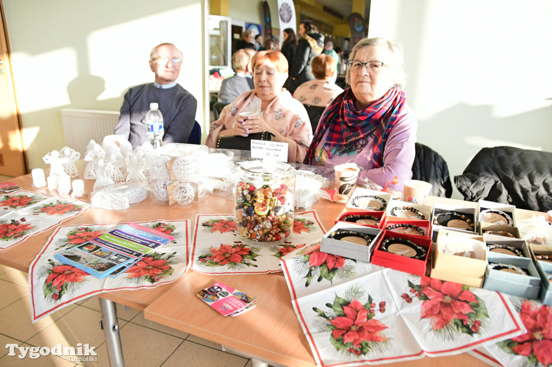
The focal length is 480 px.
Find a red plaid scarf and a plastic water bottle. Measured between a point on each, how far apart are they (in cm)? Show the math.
Red plaid scarf: pixel (358, 124), depth ≈ 237.9 cm
Plastic water bottle: pixel (155, 125), depth ≈ 237.2 cm
Gap in the image plane ≈ 100.4 cm
Depth gap = 237.9 - 237.2 = 0.7 cm
Straight-line distance = sqrt(gap in the image plane^2 + depth gap^2) = sqrt(100.4^2 + 0.7^2) = 100.4 cm
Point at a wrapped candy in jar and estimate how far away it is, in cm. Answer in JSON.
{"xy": [264, 202], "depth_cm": 144.1}
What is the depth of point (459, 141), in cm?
332.0
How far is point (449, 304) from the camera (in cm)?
114.4
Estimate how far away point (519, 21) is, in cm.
297.1
